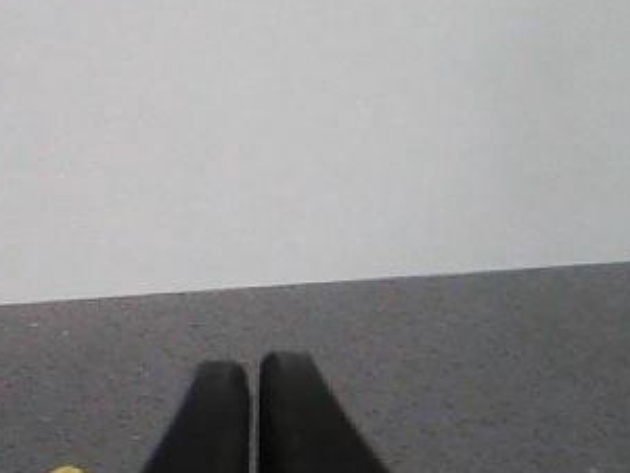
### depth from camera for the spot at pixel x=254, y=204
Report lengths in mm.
701 mm from the camera.

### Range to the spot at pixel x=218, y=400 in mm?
Roughly 104 mm from the viewpoint.

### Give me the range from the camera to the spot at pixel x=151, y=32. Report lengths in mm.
I'd say 643 mm.

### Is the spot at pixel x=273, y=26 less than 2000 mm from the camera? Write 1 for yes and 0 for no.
1

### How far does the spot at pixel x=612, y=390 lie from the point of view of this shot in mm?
That's 595 mm.

